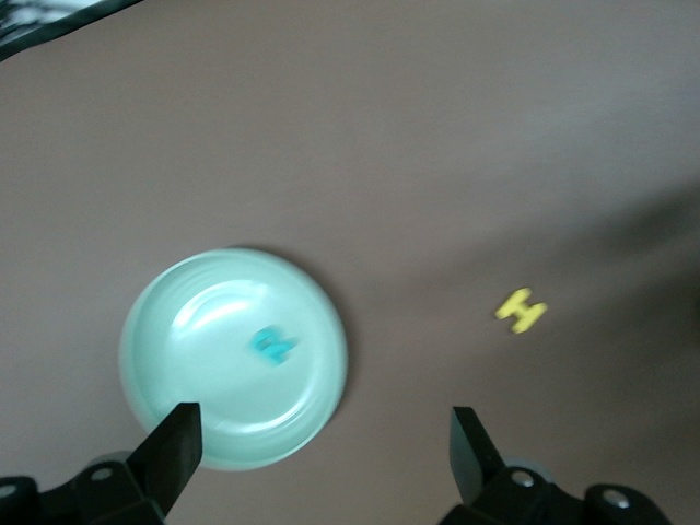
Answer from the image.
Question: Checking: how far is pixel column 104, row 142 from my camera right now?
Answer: 0.397 meters

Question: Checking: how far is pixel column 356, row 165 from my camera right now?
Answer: 0.388 meters

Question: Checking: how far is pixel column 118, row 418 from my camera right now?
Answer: 0.417 meters

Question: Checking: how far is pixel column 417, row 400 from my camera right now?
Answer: 0.402 meters

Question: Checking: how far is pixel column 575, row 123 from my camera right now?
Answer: 0.376 meters

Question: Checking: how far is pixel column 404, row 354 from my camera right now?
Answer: 0.399 meters

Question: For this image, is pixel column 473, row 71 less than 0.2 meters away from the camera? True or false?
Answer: false

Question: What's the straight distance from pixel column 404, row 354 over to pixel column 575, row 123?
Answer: 0.261 meters

